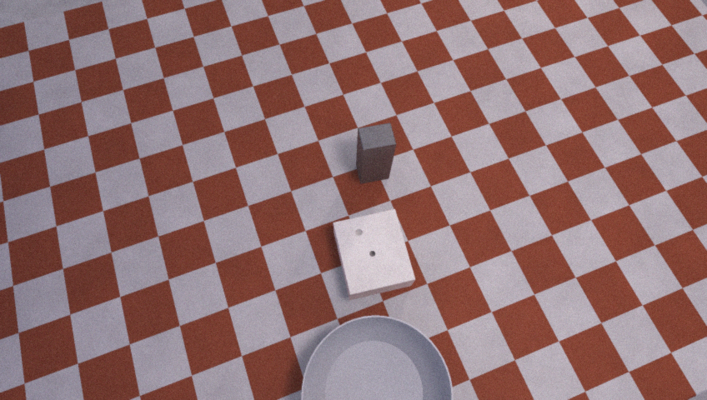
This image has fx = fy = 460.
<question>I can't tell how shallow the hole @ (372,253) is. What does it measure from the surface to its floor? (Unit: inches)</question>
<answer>0.5 in.</answer>
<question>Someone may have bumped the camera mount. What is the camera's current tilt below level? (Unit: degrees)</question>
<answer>68°.</answer>
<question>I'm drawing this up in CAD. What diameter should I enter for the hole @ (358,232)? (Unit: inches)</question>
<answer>0.3 in.</answer>
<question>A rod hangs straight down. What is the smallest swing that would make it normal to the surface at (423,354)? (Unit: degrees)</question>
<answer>68°.</answer>
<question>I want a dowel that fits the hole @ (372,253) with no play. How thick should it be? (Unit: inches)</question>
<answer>0.3 in.</answer>
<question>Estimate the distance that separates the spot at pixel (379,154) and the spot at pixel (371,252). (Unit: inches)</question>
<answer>4.5 in.</answer>
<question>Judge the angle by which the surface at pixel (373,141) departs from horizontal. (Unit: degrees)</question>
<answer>0°.</answer>
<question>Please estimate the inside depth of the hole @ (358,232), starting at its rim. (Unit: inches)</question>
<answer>0.2 in.</answer>
